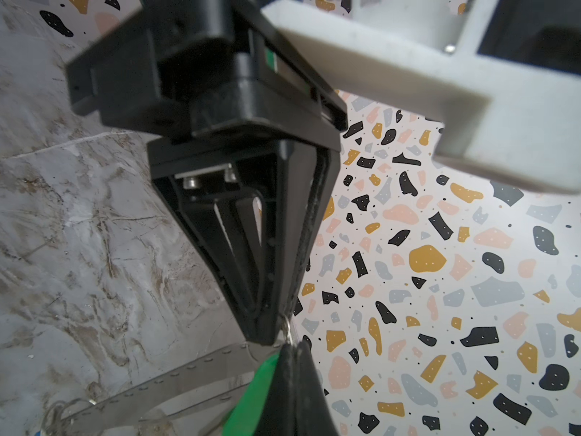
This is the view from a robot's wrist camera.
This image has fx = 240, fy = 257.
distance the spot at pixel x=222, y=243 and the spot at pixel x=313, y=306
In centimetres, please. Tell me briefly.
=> I get 54.1 cm.
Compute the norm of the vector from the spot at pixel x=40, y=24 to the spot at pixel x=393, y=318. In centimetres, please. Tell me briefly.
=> About 82.4 cm.
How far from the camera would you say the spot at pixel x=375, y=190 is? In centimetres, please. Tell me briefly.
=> About 58.8 cm.
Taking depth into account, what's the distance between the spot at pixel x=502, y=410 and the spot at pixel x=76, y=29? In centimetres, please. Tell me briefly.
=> Close to 102.4 cm.
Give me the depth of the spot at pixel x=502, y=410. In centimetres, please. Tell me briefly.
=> Its depth is about 39.5 cm.
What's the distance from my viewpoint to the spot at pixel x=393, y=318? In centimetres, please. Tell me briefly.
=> It's about 50.8 cm away.
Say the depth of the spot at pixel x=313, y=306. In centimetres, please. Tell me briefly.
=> Roughly 60.5 cm.
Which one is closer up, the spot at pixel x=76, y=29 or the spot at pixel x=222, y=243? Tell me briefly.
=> Should be the spot at pixel x=222, y=243.
